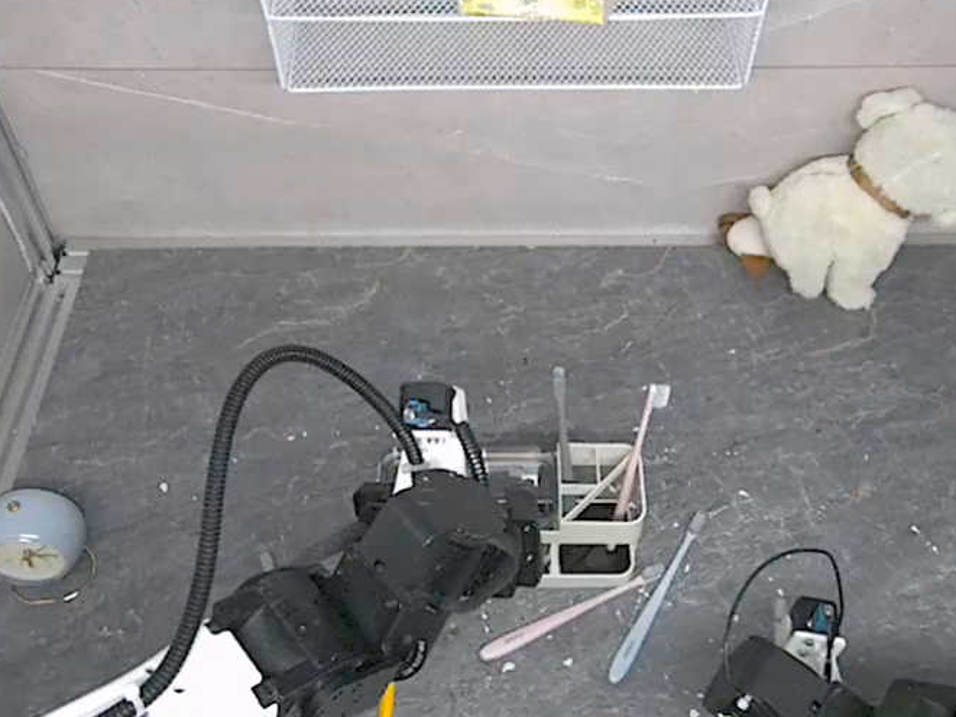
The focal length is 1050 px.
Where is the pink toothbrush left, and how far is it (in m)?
(506, 642), 0.917 m
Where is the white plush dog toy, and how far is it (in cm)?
(836, 224), 111.3 cm
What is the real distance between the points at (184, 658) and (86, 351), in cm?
71.0
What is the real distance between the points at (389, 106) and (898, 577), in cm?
69.2
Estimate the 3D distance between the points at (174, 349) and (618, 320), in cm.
48.6
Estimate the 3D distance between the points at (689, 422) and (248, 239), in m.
0.57
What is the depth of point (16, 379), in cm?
117.0
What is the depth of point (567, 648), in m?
0.93
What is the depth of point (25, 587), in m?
0.95
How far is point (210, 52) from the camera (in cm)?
107.1
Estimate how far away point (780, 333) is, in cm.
115.5
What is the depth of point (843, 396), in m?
1.10
